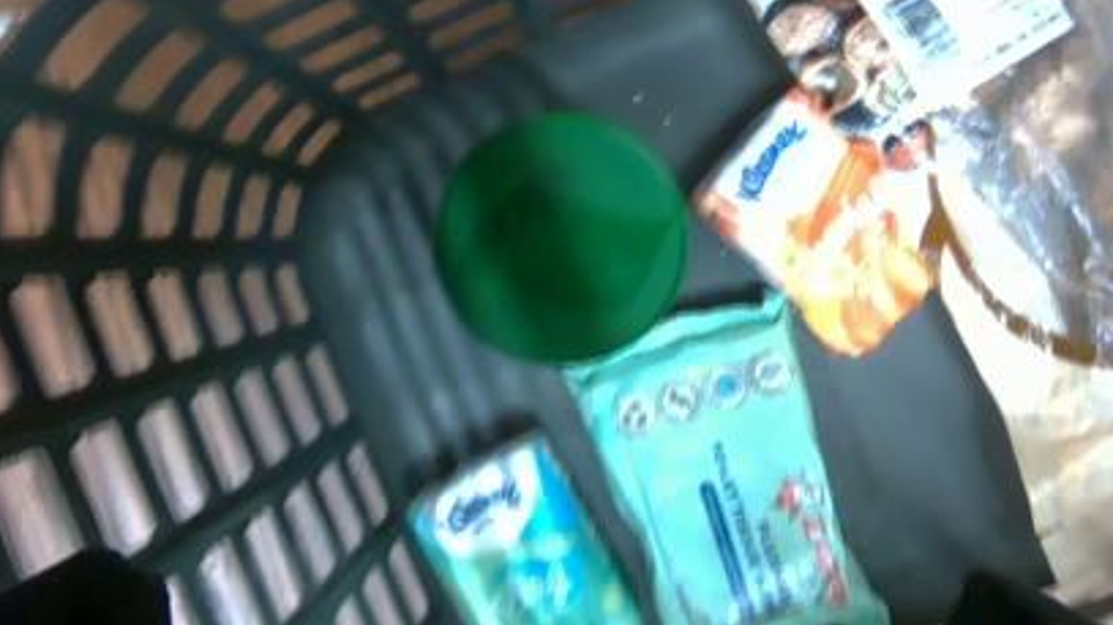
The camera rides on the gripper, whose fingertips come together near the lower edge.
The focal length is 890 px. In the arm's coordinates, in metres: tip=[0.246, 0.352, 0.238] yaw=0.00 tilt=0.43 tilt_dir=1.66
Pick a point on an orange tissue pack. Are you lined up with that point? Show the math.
Orange tissue pack: pixel (817, 219)
Spot straight below the gripper: (569, 377)
Error right in the image ≈ 0.076 m
Error up in the image ≈ 0.052 m
Image right, in the arm's axes = (cos(yaw), sin(yaw)) = (cos(0.00), sin(0.00)) = (1.000, 0.000)
Image up, in the arm's axes = (-sin(yaw), cos(yaw)) = (0.000, 1.000)
Move = error right * image right + error up * image up = 0.076 * (1.000, 0.000) + 0.052 * (0.000, 1.000) = (0.076, 0.052) m
New position = tip + move = (0.246, 0.352) + (0.076, 0.052) = (0.322, 0.404) m
Distance to move = sqrt(0.076^2 + 0.052^2) = 0.092 m
Lined up (within 0.02 m)? 0.092 >= 0.02, so no
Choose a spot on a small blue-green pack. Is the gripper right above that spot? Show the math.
Small blue-green pack: pixel (525, 555)
Spot straight below the gripper: (569, 377)
Error right in the image ≈ -0.014 m
Error up in the image ≈ -0.057 m
Image right, in the arm's axes = (cos(yaw), sin(yaw)) = (cos(0.00), sin(0.00)) = (1.000, 0.000)
Image up, in the arm's axes = (-sin(yaw), cos(yaw)) = (0.000, 1.000)
Move = error right * image right + error up * image up = -0.014 * (1.000, 0.000) + (-0.057) * (0.000, 1.000) = (-0.014, -0.057) m
New position = tip + move = (0.246, 0.352) + (-0.014, -0.057) = (0.232, 0.295) m
Distance to move = sqrt((-0.014)^2 + (-0.057)^2) = 0.059 m
Lined up (within 0.02 m)? 0.059 >= 0.02, so no
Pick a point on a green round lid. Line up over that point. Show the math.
Green round lid: pixel (560, 238)
Spot straight below the gripper: (569, 377)
Error right in the image ≈ -0.002 m
Error up in the image ≈ 0.044 m
Image right, in the arm's axes = (cos(yaw), sin(yaw)) = (cos(0.00), sin(0.00)) = (1.000, 0.000)
Image up, in the arm's axes = (-sin(yaw), cos(yaw)) = (0.000, 1.000)
Move = error right * image right + error up * image up = -0.002 * (1.000, 0.000) + 0.044 * (0.000, 1.000) = (-0.002, 0.044) m
New position = tip + move = (0.246, 0.352) + (-0.002, 0.044) = (0.244, 0.396) m
Distance to move = sqrt((-0.002)^2 + 0.044^2) = 0.044 m
Already lined up (within 0.02 m)? 0.044 >= 0.02, so no
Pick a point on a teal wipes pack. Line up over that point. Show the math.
Teal wipes pack: pixel (724, 484)
Spot straight below the gripper: (569, 377)
Error right in the image ≈ 0.050 m
Error up in the image ≈ -0.033 m
Image right, in the arm's axes = (cos(yaw), sin(yaw)) = (cos(0.00), sin(0.00)) = (1.000, 0.000)
Image up, in the arm's axes = (-sin(yaw), cos(yaw)) = (0.000, 1.000)
Move = error right * image right + error up * image up = 0.050 * (1.000, 0.000) + (-0.033) * (0.000, 1.000) = (0.050, -0.033) m
New position = tip + move = (0.246, 0.352) + (0.050, -0.033) = (0.296, 0.319) m
Distance to move = sqrt(0.050^2 + (-0.033)^2) = 0.060 m
Already lined up (within 0.02 m)? 0.060 >= 0.02, so no
